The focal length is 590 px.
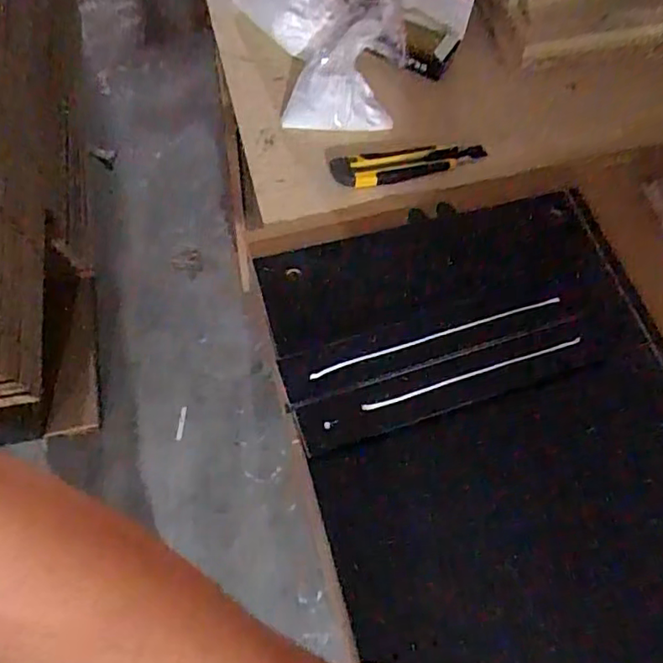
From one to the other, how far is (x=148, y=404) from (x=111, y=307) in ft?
0.945

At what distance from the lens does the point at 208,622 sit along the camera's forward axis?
13.25 inches

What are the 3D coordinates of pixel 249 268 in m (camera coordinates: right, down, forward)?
(-0.211, -0.162, 1.520)

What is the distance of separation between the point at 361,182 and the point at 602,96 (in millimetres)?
327

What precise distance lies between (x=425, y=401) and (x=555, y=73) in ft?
1.540

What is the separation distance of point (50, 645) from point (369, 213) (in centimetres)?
50.3

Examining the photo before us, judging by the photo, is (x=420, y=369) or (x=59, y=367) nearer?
(x=420, y=369)

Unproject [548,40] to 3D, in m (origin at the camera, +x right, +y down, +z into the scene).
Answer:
(0.260, -0.348, 0.704)

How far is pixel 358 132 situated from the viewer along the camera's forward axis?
2.312 feet

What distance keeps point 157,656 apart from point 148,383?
4.046ft

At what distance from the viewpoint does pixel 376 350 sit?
540mm

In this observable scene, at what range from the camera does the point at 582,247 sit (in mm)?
583

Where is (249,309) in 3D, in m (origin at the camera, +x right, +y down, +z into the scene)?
(-0.212, -0.058, 1.524)

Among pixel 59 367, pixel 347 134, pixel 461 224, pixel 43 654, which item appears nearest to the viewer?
pixel 43 654

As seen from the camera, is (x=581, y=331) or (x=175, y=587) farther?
(x=581, y=331)

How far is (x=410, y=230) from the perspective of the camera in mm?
623

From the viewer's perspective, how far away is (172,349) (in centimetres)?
150.7

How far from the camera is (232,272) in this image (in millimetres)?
1524

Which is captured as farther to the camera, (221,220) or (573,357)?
(221,220)

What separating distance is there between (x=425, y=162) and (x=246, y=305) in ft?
3.041

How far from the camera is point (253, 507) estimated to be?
4.309 ft

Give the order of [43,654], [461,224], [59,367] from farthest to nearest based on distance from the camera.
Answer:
[59,367] > [461,224] > [43,654]

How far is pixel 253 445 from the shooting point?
1.354 m
